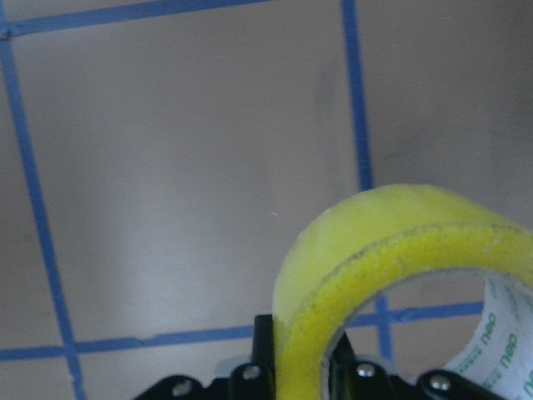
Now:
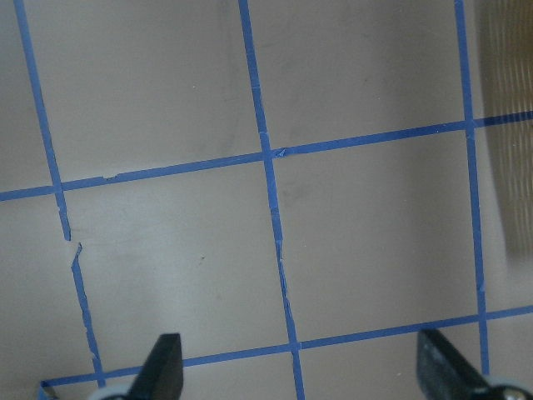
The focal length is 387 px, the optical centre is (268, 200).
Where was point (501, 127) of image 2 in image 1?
out of view
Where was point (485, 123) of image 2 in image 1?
out of view
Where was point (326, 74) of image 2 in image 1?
out of view
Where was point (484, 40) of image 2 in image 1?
out of view
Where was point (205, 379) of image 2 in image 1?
out of view
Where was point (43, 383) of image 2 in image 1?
out of view
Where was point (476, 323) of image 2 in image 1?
out of view
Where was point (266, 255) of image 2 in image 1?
out of view
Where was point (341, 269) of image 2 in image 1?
out of view
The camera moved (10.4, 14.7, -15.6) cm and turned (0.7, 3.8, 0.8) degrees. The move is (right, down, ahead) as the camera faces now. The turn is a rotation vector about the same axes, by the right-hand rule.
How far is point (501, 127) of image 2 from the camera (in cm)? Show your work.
In image 1: out of view, so can't triangulate
Depth: about 44.8 cm
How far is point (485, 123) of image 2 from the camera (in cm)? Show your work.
In image 1: out of view, so can't triangulate
Depth: about 44.7 cm
